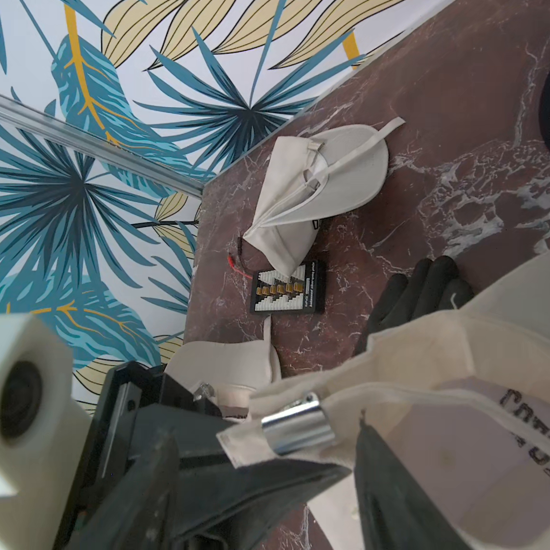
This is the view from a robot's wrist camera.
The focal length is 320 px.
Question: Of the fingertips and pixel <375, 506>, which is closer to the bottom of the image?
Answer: Pixel <375, 506>.

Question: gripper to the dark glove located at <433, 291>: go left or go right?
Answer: Right.

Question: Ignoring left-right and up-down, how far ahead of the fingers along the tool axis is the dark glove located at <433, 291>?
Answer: 197 millimeters.

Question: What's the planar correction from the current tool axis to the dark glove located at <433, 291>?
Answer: 157 millimeters to the right / 74 millimeters down.

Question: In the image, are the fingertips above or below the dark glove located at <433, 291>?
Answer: Below.

